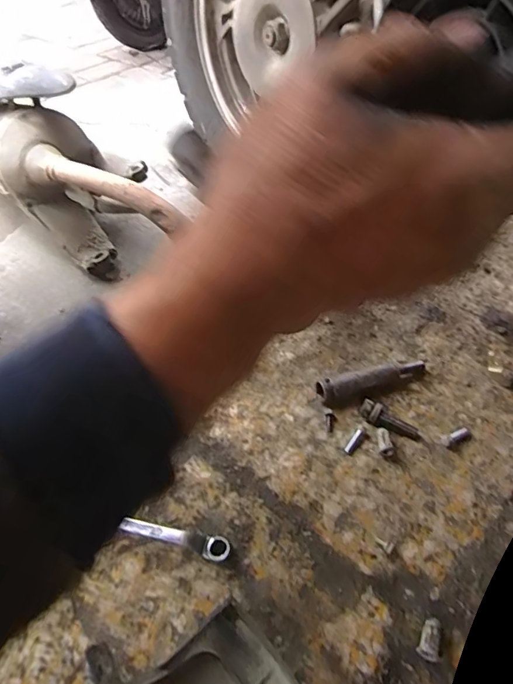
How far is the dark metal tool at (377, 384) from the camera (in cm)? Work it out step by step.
Opposite edges: (318, 396), (426, 369)
True size across the view ≈ 10.9 cm
Size in the image = √((426 − 318)² + (396 − 369)²) = 111 px
Focal length ≈ 470 px
Distance = focal length × true size ÷ size in the image = 470 × 10.9 ÷ 111 = 46.2 cm
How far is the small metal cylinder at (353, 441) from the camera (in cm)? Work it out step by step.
Opposite edges: (363, 429), (346, 455)
True size across the view ≈ 2.8 cm
Size in the image = √((363 − 346)² + (455 − 429)²) = 31 px
Distance = focal length × true size ÷ size in the image = 470 × 2.8 ÷ 31 = 42.5 cm
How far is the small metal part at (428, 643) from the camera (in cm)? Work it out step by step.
Opposite edges: (432, 617), (429, 662)
True size across the view ≈ 3.0 cm
Size in the image = √((432 − 429)² + (662 − 617)²) = 45 px
Distance = focal length × true size ÷ size in the image = 470 × 3.0 ÷ 45 = 31.3 cm
